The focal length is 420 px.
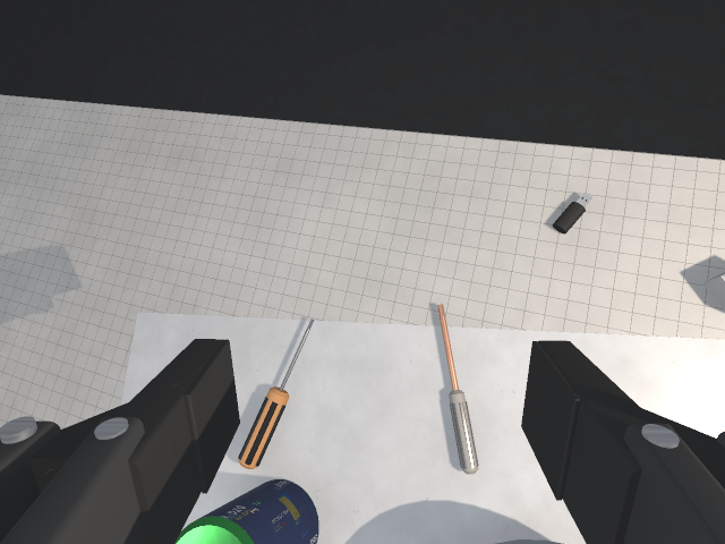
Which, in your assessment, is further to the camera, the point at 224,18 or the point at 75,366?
the point at 224,18

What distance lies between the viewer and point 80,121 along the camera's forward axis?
1.811 ft

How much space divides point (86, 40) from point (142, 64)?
1.335ft

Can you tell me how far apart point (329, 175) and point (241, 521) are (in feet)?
1.042

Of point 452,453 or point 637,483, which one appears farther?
point 452,453

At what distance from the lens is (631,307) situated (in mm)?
342

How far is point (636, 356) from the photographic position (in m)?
0.333

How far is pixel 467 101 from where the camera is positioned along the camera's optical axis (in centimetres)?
145.4

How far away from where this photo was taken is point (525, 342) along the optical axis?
356 millimetres

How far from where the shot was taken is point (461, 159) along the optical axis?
407 millimetres

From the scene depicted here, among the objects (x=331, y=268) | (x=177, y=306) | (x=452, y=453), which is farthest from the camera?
(x=177, y=306)

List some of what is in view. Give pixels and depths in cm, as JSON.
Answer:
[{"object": "screwdriver", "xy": [459, 409], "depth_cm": 34.5}, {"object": "plug", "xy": [571, 214], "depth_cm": 35.9}]

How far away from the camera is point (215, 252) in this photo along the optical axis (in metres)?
0.455

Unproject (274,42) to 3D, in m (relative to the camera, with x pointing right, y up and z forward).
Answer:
(-0.364, 0.951, 1.729)

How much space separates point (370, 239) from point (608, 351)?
22.7 cm

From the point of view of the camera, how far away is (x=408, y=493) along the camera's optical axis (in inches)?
13.89

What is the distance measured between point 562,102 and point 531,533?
139.2cm

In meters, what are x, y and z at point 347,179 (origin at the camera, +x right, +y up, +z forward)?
(-0.016, 0.096, 0.434)
